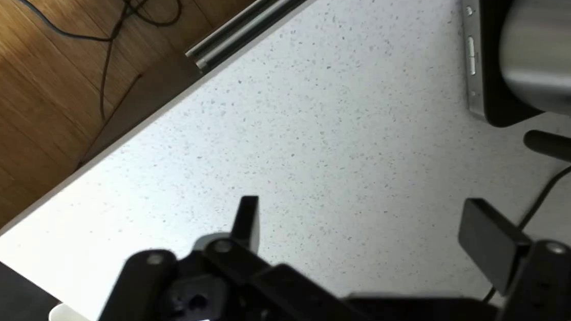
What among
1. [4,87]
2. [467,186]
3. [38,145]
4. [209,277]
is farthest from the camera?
[38,145]

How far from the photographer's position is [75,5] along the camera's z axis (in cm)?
114.2

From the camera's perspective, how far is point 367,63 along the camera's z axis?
0.394 meters

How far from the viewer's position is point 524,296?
0.086 m

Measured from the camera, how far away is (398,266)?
1.704 feet

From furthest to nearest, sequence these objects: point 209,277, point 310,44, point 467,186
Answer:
point 467,186, point 310,44, point 209,277

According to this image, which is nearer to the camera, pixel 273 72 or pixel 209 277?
pixel 209 277

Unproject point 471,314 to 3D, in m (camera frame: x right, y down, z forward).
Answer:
(0.045, 0.037, 0.089)

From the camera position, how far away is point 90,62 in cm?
121.3

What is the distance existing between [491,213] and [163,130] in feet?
1.034

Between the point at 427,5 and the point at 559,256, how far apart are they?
0.337m

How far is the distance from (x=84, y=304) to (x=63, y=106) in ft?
3.313

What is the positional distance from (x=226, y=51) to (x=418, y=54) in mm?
210

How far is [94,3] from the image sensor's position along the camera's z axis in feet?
3.772

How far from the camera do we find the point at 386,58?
1.300 feet

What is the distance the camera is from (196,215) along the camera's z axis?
42.2 centimetres

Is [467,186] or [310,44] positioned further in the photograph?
[467,186]

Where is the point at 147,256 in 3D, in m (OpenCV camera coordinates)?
(-0.039, 0.027, 0.105)

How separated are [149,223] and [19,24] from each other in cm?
107.2

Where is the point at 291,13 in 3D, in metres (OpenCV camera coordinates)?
(0.006, -0.143, 0.369)

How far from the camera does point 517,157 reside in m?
0.487

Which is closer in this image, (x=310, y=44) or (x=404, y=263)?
(x=310, y=44)

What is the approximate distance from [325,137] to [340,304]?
1.119 ft
